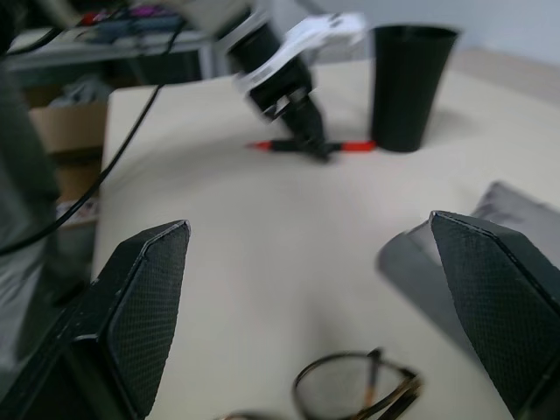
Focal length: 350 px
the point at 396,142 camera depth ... 15 in
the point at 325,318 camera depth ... 8 in
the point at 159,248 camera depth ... 3 in
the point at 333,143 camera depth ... 15 in
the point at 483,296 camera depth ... 3 in
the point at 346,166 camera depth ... 14 in
